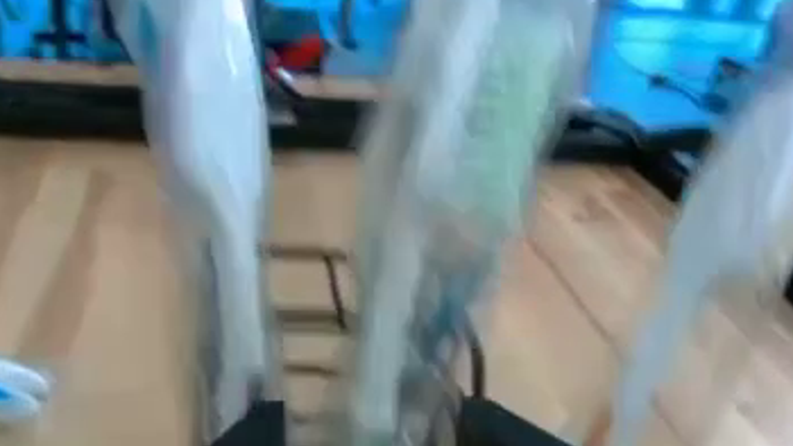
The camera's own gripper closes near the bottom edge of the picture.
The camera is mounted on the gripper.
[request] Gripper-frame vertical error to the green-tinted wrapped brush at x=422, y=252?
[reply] Shift 1.0 in up.
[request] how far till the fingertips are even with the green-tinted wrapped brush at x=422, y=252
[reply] 0.4 in in the pointing direction.
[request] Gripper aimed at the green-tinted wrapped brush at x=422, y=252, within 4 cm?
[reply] Yes.
